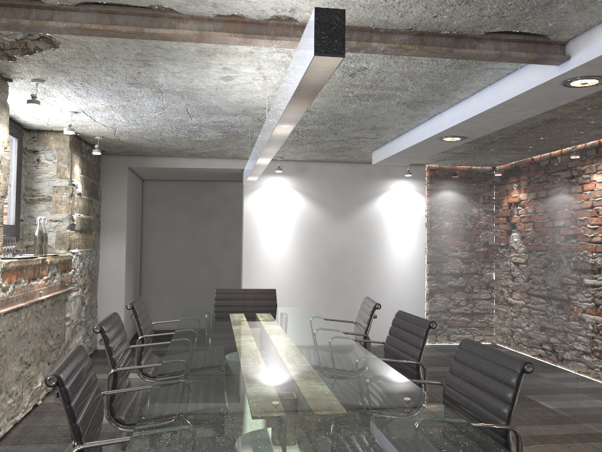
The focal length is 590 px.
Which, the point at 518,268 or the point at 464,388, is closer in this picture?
the point at 464,388

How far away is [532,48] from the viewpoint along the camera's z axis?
8.88 feet

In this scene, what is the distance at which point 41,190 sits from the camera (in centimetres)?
511

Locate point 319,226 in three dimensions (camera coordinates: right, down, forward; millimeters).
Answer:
(212, -1, 6841)

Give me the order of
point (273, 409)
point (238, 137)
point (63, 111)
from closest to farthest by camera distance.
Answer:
point (273, 409) < point (63, 111) < point (238, 137)

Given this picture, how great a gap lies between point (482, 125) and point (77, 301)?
3.86 metres

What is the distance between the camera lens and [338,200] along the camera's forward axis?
22.6 ft

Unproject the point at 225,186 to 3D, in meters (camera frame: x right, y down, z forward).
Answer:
(-1.03, -0.54, 8.05)

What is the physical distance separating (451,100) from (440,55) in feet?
4.07

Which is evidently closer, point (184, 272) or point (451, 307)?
point (451, 307)

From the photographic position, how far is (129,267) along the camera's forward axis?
269 inches

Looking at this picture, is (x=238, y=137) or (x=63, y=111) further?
(x=238, y=137)

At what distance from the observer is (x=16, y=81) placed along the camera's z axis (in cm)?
355

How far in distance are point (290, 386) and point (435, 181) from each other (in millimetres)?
5077

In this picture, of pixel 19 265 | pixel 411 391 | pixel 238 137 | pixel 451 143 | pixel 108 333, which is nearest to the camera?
pixel 411 391

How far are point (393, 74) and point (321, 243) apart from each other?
3.72 metres

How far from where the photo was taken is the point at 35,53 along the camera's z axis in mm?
3006

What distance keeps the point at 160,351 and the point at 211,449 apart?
17.0ft

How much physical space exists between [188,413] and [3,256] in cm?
265

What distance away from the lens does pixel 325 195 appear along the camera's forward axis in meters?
6.86

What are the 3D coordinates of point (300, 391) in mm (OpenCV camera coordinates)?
(-3, 548, 1952)

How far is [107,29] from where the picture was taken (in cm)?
239

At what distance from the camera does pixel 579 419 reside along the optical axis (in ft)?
13.3
